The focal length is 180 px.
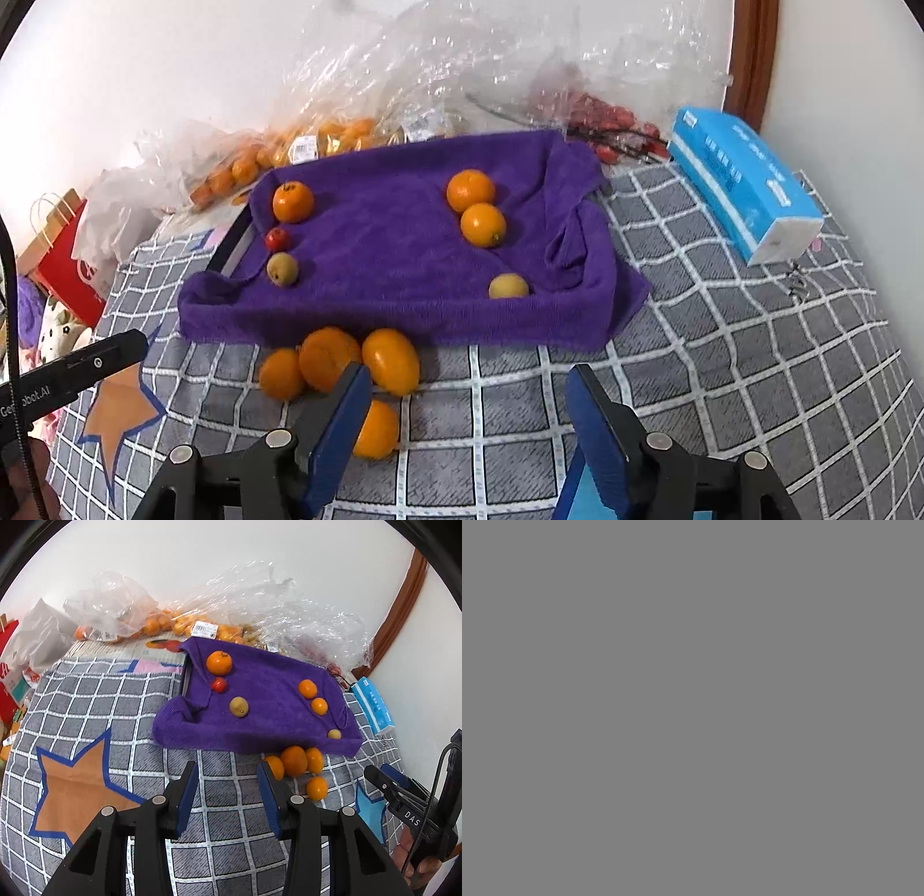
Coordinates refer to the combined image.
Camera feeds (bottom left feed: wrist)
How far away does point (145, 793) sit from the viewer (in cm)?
16.3

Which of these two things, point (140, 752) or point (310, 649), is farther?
point (310, 649)

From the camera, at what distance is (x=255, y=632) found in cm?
36.3

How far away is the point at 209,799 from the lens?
0.590 feet

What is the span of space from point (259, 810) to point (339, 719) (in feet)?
0.822

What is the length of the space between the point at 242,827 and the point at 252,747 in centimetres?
9.9

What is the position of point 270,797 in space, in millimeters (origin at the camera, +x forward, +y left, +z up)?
(83, -22, -39)

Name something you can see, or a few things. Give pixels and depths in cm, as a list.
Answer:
- small red fruit [218, 685]: 26.2 cm
- blue tissue pack [373, 705]: 34.3 cm
- purple towel [268, 719]: 27.2 cm

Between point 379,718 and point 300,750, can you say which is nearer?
point 300,750

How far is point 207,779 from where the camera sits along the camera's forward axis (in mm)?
195

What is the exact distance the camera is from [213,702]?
0.859 ft

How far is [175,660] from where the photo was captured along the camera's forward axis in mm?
305

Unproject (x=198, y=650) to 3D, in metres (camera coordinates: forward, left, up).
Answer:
(0.297, 0.052, 0.126)

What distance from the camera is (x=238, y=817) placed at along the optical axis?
6.94 inches

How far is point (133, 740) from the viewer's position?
0.631ft

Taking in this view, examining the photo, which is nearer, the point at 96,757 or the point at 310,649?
the point at 96,757

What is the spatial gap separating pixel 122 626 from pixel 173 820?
0.303 m

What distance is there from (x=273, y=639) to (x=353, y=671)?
0.499 meters
